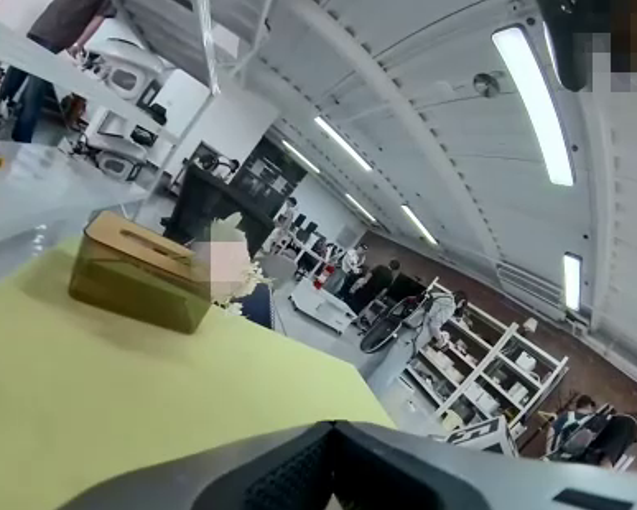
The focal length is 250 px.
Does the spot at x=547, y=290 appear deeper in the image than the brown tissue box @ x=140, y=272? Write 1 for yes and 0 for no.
1
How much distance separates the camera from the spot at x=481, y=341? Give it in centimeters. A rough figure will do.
Around 374 centimeters.
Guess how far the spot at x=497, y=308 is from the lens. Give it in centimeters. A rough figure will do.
Around 393 centimeters.
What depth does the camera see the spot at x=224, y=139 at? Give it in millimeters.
Around 4953 millimeters.
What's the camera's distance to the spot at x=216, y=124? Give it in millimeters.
Around 4779 millimeters.
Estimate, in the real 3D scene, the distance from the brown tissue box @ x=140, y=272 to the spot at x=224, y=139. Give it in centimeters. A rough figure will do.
Around 554 centimeters.
